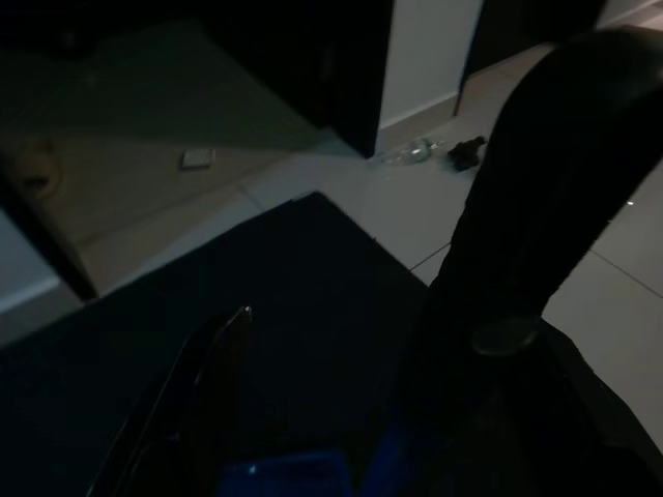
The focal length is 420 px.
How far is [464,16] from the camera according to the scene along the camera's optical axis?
1168 millimetres

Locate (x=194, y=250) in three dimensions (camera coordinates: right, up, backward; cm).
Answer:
(-33.5, -1.8, -102.4)

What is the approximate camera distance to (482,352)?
80mm

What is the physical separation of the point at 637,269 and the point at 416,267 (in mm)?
518

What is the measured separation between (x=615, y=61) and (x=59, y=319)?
3.454 ft

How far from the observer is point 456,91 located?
137.8 cm

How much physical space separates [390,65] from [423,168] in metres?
0.32

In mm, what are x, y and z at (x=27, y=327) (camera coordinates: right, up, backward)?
(-632, -177, -870)

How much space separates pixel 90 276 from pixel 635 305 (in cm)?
123.2

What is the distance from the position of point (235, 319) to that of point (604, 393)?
0.08 metres

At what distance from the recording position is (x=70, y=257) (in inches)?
34.29

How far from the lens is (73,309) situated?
3.006 feet

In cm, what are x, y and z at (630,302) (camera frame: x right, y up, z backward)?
(66.0, -13.3, -92.0)

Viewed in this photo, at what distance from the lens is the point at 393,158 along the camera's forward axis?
4.233 feet

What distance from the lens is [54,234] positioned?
834 millimetres

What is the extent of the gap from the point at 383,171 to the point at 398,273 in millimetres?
396

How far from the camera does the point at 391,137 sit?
1289mm

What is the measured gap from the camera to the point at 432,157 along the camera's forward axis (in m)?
1.30
